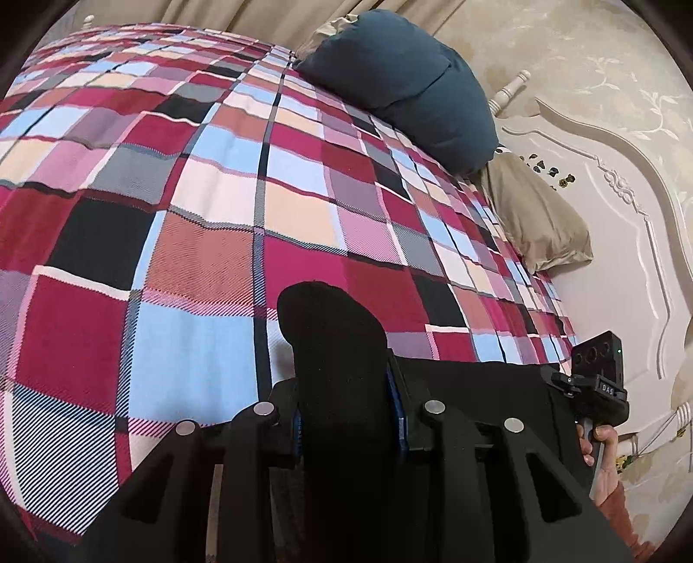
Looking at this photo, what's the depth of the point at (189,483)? 4.5 cm
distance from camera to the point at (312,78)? 43.9 cm
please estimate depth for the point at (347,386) 8.8 cm
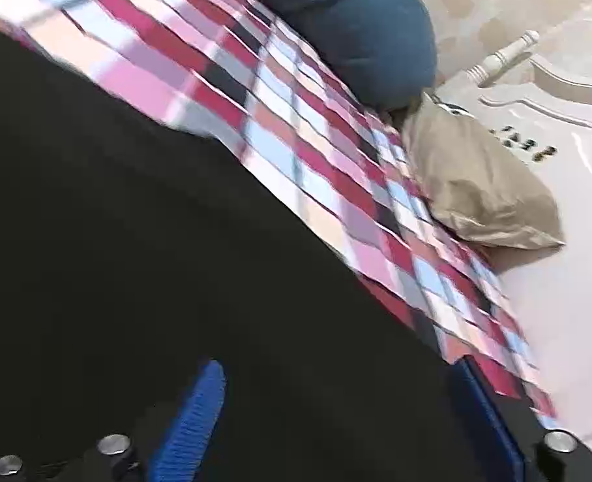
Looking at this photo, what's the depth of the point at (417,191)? 71.1 cm
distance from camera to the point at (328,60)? 79.3 cm
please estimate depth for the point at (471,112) 124.7 cm
